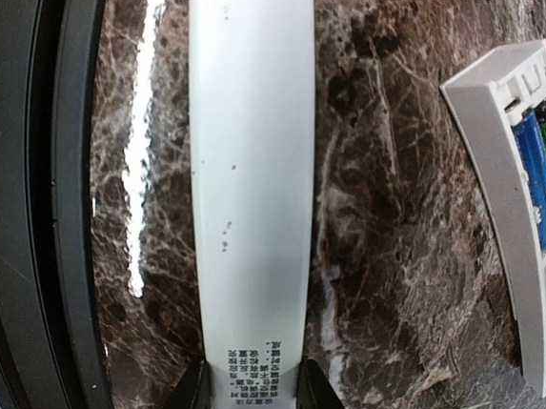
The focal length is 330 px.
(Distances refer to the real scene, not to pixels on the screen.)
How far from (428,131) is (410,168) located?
0.01 m

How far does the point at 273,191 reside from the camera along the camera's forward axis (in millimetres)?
73

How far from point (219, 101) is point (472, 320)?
11.6 cm

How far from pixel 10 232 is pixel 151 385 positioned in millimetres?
67

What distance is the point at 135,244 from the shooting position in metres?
0.08

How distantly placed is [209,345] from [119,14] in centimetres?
8.9

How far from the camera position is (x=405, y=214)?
8.7 cm

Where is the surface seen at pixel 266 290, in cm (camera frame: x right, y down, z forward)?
(-0.2, 2.1, 7.9)

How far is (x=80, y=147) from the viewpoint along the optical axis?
0.07 metres

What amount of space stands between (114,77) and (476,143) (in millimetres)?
95

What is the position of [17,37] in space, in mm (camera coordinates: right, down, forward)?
(-66, -45, 59)

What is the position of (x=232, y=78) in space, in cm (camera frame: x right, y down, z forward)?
(-0.8, -2.7, 6.5)

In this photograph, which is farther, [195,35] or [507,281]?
[507,281]

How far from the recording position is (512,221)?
79 millimetres

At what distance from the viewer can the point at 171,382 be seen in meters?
0.09

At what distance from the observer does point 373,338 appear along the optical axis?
0.321 ft

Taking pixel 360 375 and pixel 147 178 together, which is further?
pixel 360 375

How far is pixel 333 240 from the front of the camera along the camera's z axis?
8.6 cm

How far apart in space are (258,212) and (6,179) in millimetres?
71

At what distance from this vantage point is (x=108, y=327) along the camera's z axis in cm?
8.5
